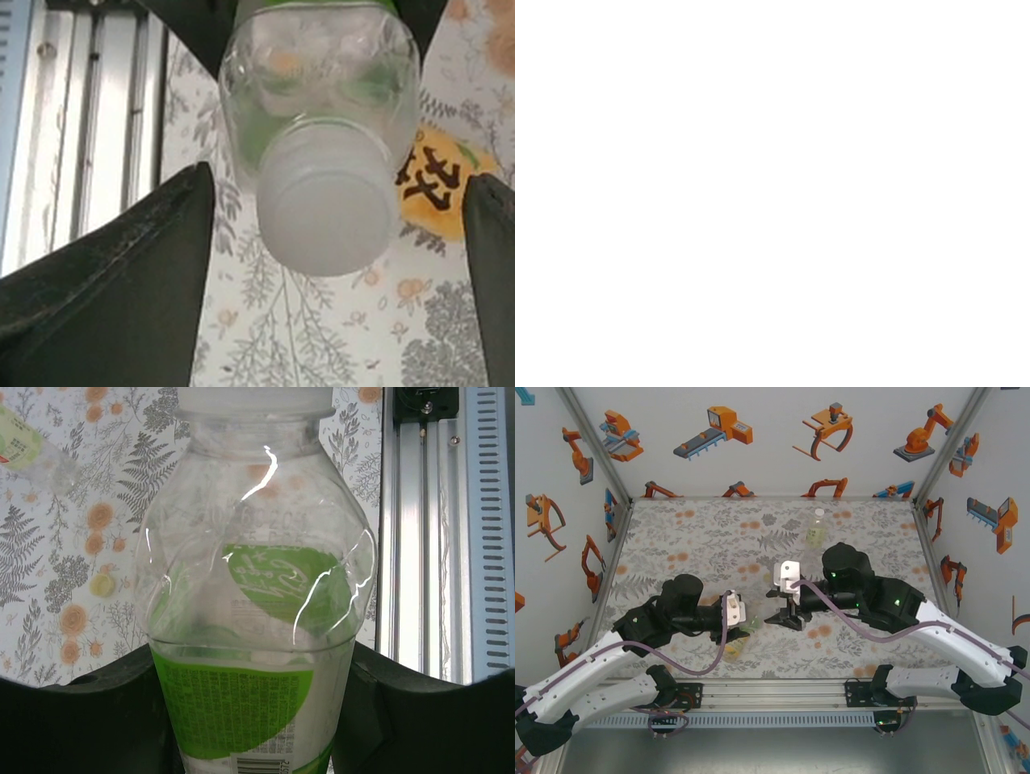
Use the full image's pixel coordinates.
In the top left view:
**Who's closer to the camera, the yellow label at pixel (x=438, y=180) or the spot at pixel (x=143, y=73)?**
the yellow label at pixel (x=438, y=180)

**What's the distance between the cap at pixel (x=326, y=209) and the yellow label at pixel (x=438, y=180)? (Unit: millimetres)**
I get 296 mm.

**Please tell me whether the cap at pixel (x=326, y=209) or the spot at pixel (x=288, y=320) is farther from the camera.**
The spot at pixel (x=288, y=320) sits farther back.

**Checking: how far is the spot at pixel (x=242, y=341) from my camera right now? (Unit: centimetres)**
47.0 cm, roughly.

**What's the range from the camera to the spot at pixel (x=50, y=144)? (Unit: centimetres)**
It's 49.2 cm away.

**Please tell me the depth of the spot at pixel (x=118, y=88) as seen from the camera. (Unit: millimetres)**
It's roughly 501 mm from the lens.

